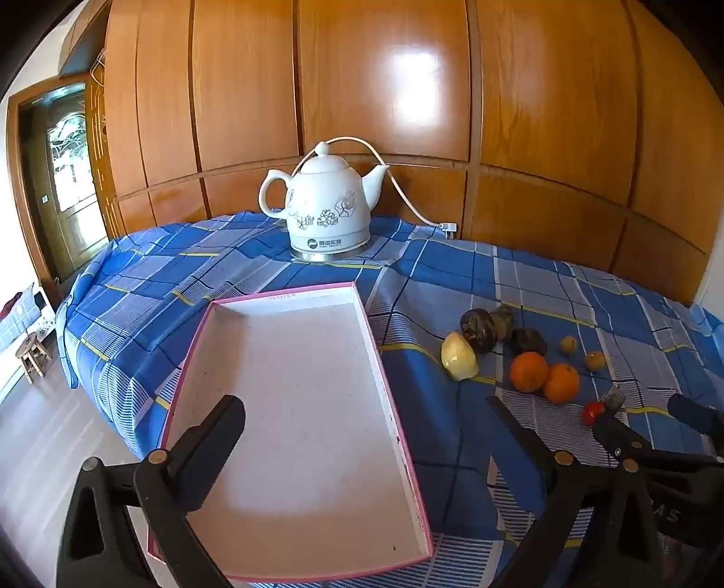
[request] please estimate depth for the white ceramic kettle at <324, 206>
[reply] Estimated at 41.4cm.
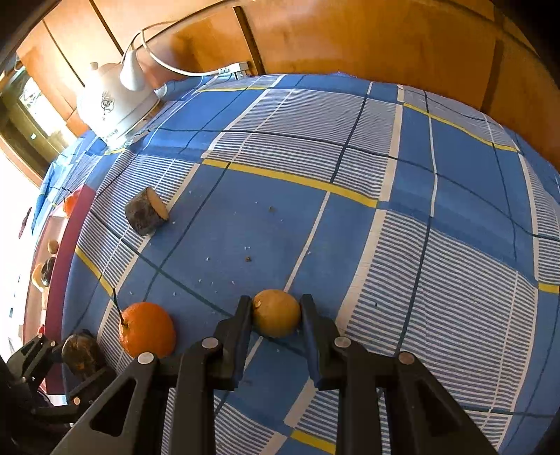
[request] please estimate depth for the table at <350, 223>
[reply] Estimated at 13.5cm.
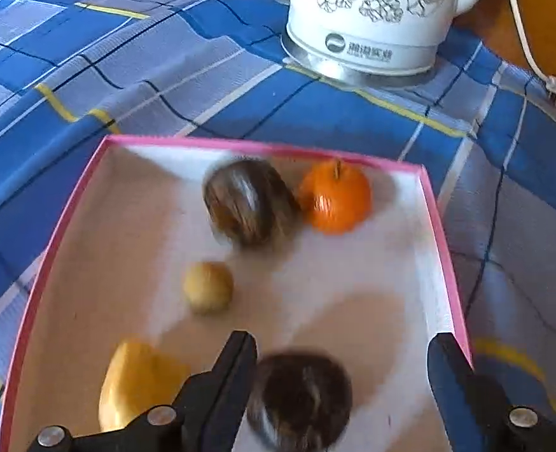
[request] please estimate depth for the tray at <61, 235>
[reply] Estimated at 17.0cm.
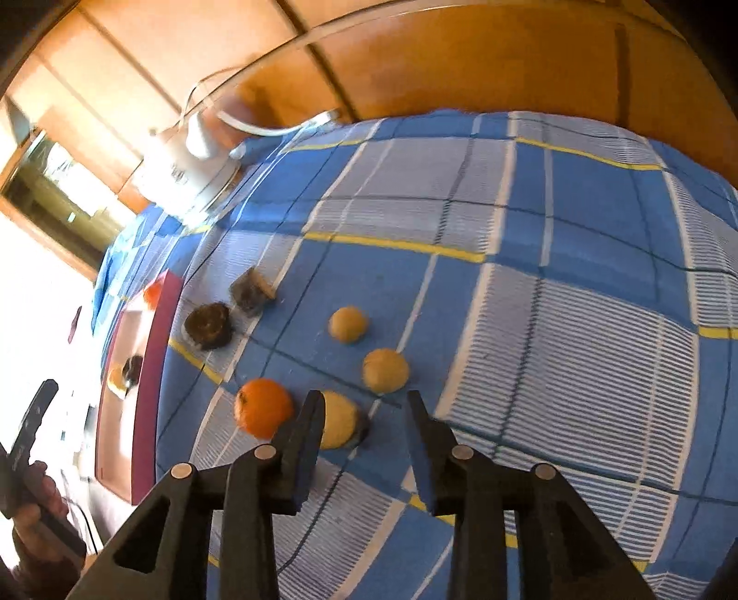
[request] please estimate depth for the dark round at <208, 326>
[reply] Estimated at 23.0cm.
